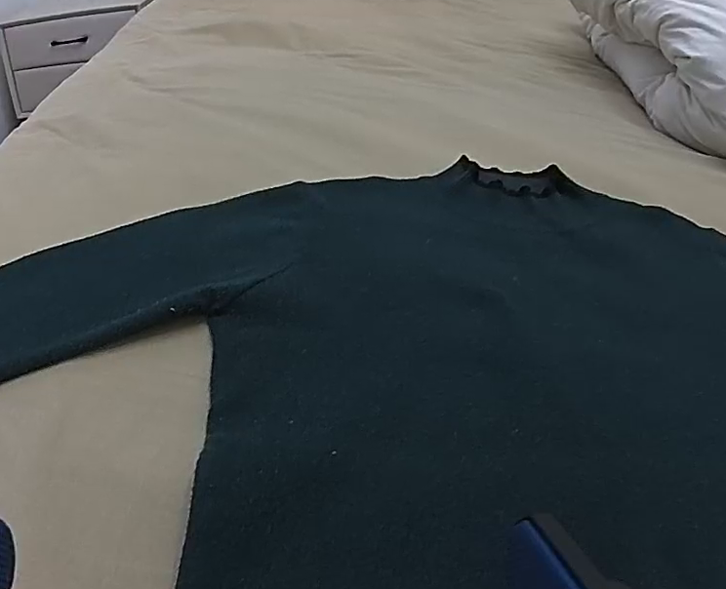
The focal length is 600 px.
From the camera's viewpoint, the closer of the dark green long-sleeved sweater at pixel (452, 408) and the nightstand at pixel (61, 42) is the dark green long-sleeved sweater.
The image puts the point at (168, 102) at a depth of 65.5 centimeters.
Checking the point at (214, 12) against the point at (719, 323), the farther from the camera turns out to be the point at (214, 12).
Of the point at (446, 335) and the point at (40, 510), the one in front from the camera's view is the point at (40, 510).
From the viewpoint of this photo, the point at (173, 182) is 49.8 centimeters away.
The image puts the point at (589, 485) at a depth of 27.6 centimeters.
